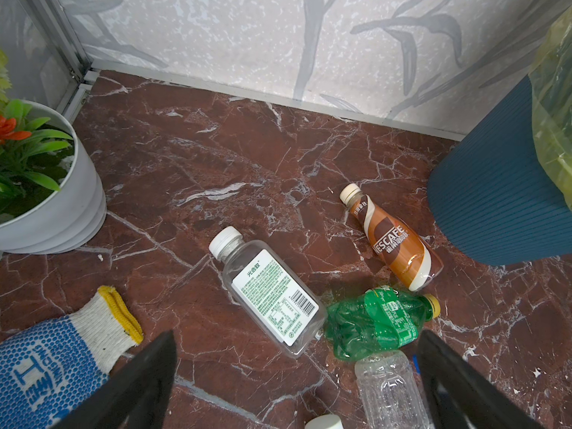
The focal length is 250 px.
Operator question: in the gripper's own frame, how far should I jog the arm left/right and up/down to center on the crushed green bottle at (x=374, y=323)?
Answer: 9.7 cm to the right, then 17.1 cm down
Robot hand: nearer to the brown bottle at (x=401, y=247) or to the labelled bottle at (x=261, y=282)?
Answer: the labelled bottle
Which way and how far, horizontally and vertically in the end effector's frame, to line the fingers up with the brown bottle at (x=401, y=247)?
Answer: 14.4 cm to the right, then 11.5 cm down
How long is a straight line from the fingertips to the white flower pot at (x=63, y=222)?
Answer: 26.9 cm
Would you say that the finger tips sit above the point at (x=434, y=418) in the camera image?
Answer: yes
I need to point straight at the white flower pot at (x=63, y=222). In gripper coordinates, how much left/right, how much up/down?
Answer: 22.0 cm to the left, then 3.7 cm down
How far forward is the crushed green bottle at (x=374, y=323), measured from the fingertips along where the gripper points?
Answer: 14.9 cm
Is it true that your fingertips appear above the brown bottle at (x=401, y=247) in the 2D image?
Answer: no
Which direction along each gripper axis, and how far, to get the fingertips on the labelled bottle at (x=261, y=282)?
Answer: 3.8 cm to the left, then 12.3 cm down, then 16.4 cm forward
